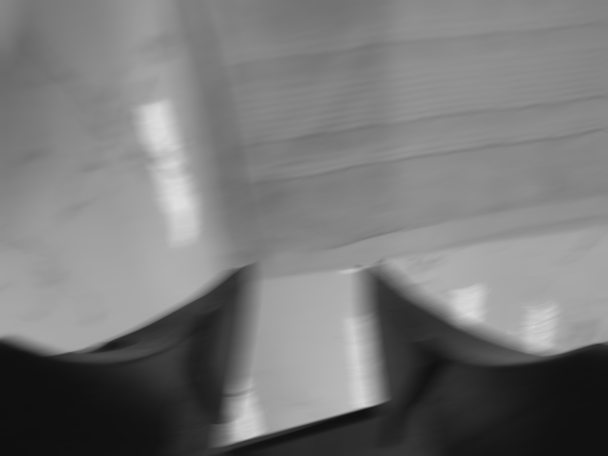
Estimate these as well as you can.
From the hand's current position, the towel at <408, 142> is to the right.
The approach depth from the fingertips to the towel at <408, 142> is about 0.111 meters.
